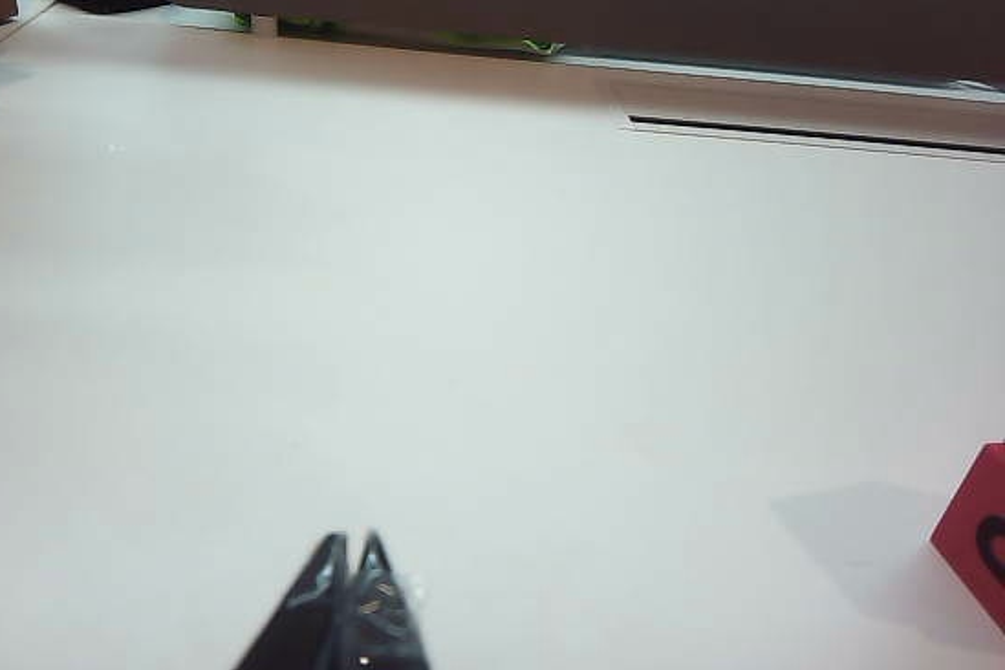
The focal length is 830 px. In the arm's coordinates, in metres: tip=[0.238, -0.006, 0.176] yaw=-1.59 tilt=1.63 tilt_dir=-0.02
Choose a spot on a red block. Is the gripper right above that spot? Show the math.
Red block: pixel (971, 533)
Going straight down, the gripper lands: below the image
Error right in the image ≈ 0.211 m
Error up in the image ≈ 0.154 m
Image right, in the arm's axes = (cos(yaw), sin(yaw)) = (cos(-1.59), sin(-1.59)) = (-0.019, -1.000)
Image up, in the arm's axes = (-sin(yaw), cos(yaw)) = (1.000, -0.019)
Move = error right × image right + error up × image up = 0.211 × (-0.019, -1.000) + 0.154 × (1.000, -0.019) = (0.150, -0.214) m
Goal = tip + move = (0.238, -0.006) + (0.150, -0.214) = (0.388, -0.220) m
Length of the move = √(0.150² + (-0.214)²) = 0.261 m
Lined up (within 0.02 m)? 0.261 ≥ 0.02, so no
